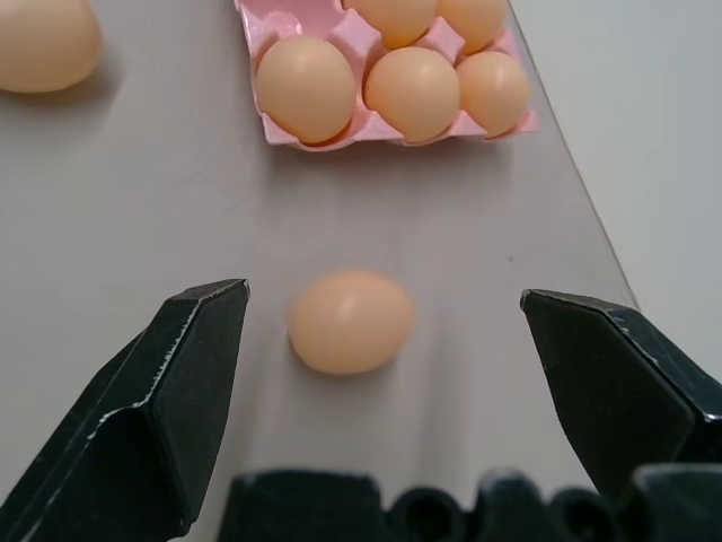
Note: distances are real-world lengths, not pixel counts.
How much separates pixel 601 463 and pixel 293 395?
0.103 meters

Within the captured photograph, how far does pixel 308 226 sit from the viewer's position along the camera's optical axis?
0.182m

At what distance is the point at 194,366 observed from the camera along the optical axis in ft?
0.225

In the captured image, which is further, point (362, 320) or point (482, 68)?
point (482, 68)

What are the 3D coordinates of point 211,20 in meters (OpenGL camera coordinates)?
(-0.065, 0.112, -0.197)

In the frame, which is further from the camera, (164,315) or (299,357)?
(299,357)

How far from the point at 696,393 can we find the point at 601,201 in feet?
0.754

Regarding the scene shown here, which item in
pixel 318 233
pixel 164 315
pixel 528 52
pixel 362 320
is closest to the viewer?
pixel 164 315

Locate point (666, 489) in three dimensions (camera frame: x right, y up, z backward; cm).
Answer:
(3.5, -2.5, -5.0)

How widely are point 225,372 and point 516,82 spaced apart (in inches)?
7.24

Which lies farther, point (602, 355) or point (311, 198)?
point (311, 198)

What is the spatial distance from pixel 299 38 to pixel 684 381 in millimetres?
163

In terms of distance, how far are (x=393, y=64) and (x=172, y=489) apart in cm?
17.5

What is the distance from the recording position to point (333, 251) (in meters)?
0.182

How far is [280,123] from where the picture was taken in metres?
0.167

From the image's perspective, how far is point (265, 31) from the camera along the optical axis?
17.2 cm

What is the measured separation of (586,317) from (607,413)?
1.6 cm

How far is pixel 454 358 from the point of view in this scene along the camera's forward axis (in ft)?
0.590

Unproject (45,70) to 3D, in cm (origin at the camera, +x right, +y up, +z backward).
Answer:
(-10.1, 6.5, -14.3)

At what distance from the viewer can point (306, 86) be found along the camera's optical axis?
16.2 cm

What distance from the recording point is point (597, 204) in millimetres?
256

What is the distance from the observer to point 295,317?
0.502 feet

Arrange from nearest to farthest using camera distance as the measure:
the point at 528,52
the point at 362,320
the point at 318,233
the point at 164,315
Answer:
the point at 164,315
the point at 362,320
the point at 318,233
the point at 528,52
